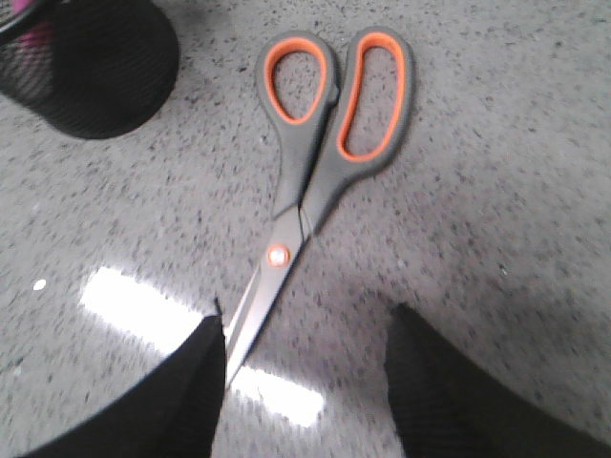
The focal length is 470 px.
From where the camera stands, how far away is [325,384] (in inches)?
8.13

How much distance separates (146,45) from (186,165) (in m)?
0.056

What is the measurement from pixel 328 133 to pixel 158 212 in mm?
89

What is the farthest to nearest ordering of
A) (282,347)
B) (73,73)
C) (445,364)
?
1. (282,347)
2. (73,73)
3. (445,364)

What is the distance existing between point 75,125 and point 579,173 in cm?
23.3

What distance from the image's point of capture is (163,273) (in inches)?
8.59

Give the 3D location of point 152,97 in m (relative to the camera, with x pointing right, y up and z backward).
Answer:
(-0.075, 0.058, -0.226)

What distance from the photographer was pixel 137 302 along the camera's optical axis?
0.217 meters

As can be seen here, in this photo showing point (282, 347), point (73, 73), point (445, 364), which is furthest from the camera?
point (282, 347)

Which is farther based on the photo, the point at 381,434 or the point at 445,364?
the point at 381,434

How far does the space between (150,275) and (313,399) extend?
0.093m

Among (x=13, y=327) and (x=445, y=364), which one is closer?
(x=445, y=364)

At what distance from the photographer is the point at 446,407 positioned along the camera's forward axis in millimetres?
76

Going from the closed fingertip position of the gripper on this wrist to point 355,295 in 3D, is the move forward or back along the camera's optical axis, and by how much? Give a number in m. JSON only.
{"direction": "forward", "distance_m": 0.094}

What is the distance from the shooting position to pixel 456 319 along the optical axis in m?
0.207

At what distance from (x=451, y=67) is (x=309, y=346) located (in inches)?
5.81

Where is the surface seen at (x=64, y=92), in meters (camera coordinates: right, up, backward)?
(-0.100, 0.052, -0.194)

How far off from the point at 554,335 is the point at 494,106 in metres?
0.107

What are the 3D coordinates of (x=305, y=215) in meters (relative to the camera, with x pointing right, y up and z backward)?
(-0.001, 0.002, -0.210)

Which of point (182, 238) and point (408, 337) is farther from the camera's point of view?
point (182, 238)

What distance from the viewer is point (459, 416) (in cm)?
7.0

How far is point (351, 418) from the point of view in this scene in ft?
0.668

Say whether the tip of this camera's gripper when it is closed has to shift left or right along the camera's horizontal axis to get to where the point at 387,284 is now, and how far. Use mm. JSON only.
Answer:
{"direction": "right", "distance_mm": 35}

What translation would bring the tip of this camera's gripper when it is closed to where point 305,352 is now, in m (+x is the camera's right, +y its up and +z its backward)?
(-0.002, -0.028, -0.092)

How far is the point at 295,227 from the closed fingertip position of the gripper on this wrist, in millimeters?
99

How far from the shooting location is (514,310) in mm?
207

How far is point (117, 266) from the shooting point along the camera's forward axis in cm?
22.0
